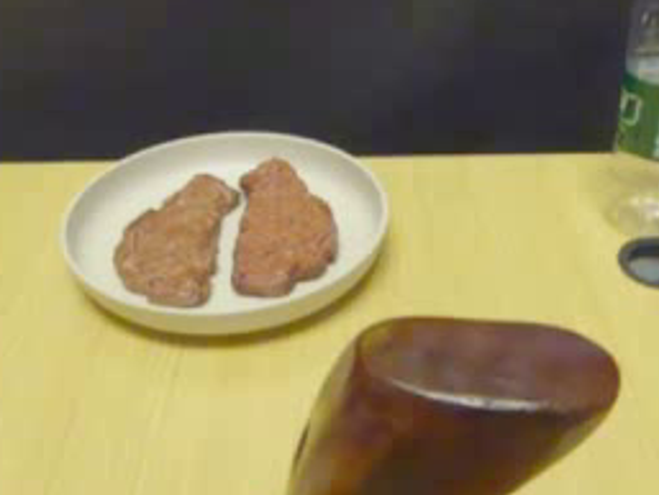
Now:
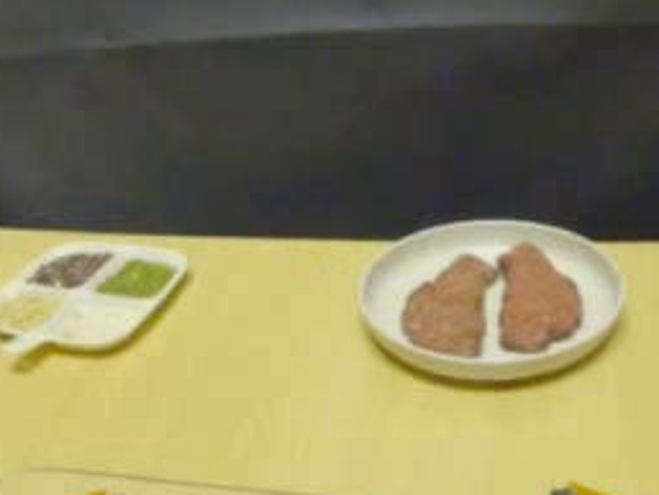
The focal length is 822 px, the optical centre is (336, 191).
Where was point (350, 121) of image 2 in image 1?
[76, 27]
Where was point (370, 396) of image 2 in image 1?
[71, 356]
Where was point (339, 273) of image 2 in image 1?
[50, 202]
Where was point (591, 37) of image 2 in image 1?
out of view
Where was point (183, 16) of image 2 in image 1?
out of view
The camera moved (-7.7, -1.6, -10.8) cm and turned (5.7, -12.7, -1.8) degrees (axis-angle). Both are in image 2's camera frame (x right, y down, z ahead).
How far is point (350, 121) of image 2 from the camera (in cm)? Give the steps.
Same point in image 1: (76, 27)
Lens distortion: too large to triangulate
Estimated depth ≈ 81.2 cm
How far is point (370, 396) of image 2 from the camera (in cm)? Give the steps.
Same point in image 1: (71, 356)
Lens distortion: too large to triangulate
Estimated depth ≈ 54.2 cm
